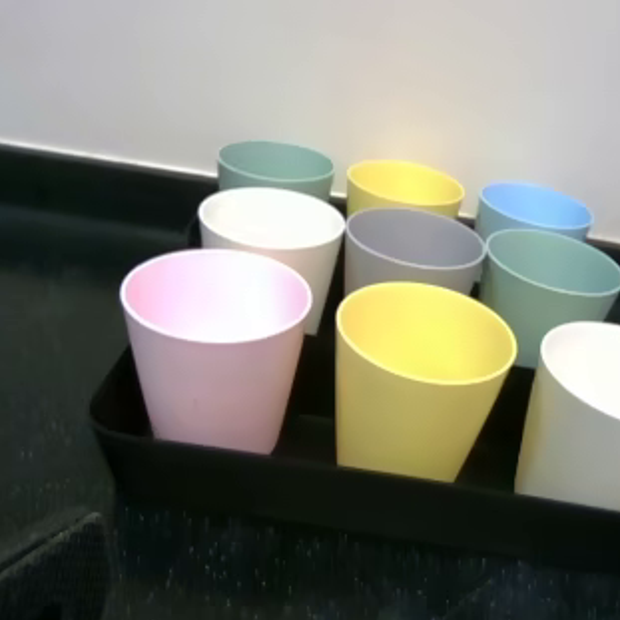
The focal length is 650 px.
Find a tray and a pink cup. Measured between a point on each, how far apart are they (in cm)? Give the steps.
Tray: at (353, 511), depth ≈ 28.3 cm
Pink cup: at (218, 343), depth ≈ 24.9 cm
Offset in the image plane ≈ 8.9 cm
Depth offset = 28.3 - 24.9 = 3.4 cm
Distance = √(offset in the image plane² + depth offset²) = √(8.9² + 3.4²) = 9.5 cm
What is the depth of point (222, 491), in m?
0.28
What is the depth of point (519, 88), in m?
0.48
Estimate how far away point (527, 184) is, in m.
0.48
